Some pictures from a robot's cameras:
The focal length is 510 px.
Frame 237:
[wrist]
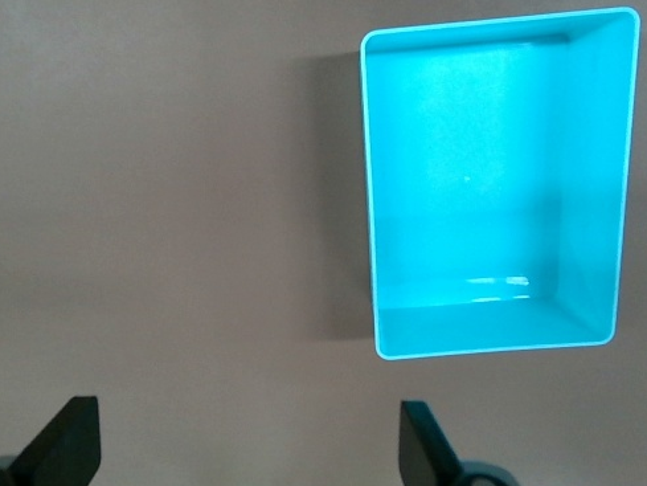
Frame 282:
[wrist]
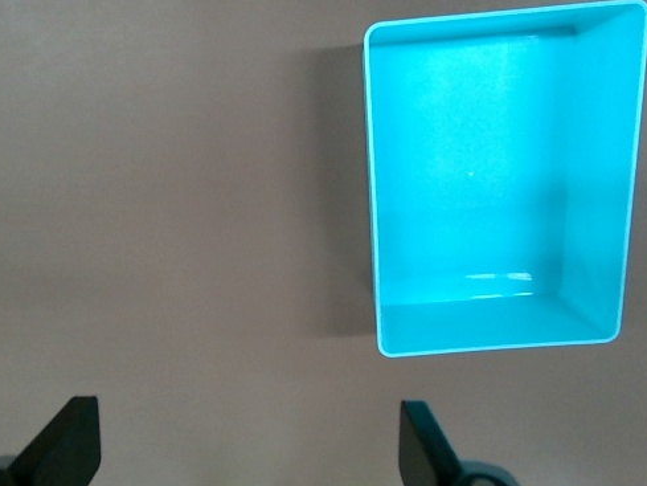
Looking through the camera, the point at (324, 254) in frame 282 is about 23.6 inches away.
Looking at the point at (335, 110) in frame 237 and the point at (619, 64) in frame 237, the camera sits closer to the point at (619, 64) in frame 237.
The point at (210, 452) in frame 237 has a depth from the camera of 26.7 inches.
